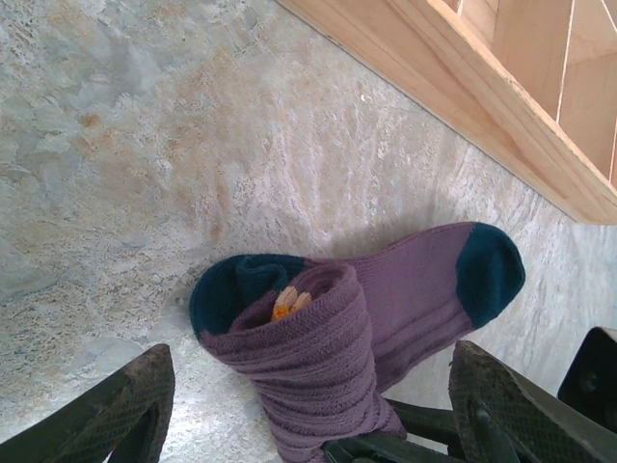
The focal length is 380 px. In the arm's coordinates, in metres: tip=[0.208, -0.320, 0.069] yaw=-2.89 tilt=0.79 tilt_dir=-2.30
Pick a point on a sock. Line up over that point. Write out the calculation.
Sock: pixel (384, 309)
Going straight down, the gripper lands at: (244, 330)
Offset right in the picture ≈ 0.089 m
Offset up in the picture ≈ -0.012 m (as if seen from straight overhead; perspective puts the point's pixel above the landing spot)
Picture right, in the arm's axes = (cos(yaw), sin(yaw)) = (cos(-2.89), sin(-2.89)) = (-0.969, -0.249)
Picture up, in the arm's axes = (-sin(yaw), cos(yaw)) = (0.249, -0.969)
Move = offset right * picture right + offset up * picture up = 0.089 * (-0.969, -0.249) + (-0.012) * (0.249, -0.969) = (-0.089, -0.011) m
Target = tip + move = (0.208, -0.320) + (-0.089, -0.011) = (0.119, -0.331) m
Distance to move = sqrt((-0.089)^2 + (-0.011)^2) = 0.090 m
Lined up before the move (within 0.02 m)? 0.090 >= 0.02, so no
